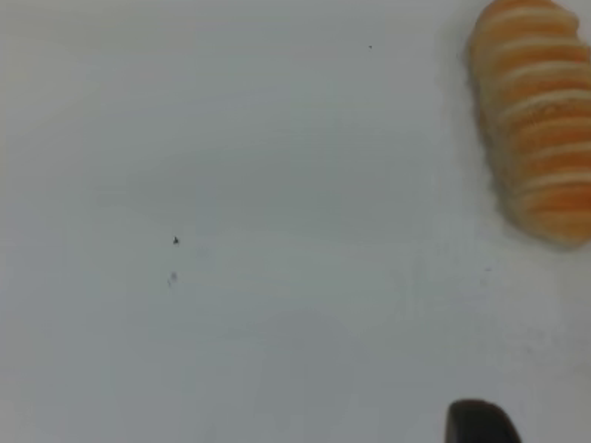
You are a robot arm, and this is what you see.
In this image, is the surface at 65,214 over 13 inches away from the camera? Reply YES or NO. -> YES.
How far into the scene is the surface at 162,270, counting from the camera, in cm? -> ~47.9 centimetres.
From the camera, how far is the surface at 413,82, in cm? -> ~52.6 centimetres.
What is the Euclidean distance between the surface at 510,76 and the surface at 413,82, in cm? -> ~5.9 centimetres.
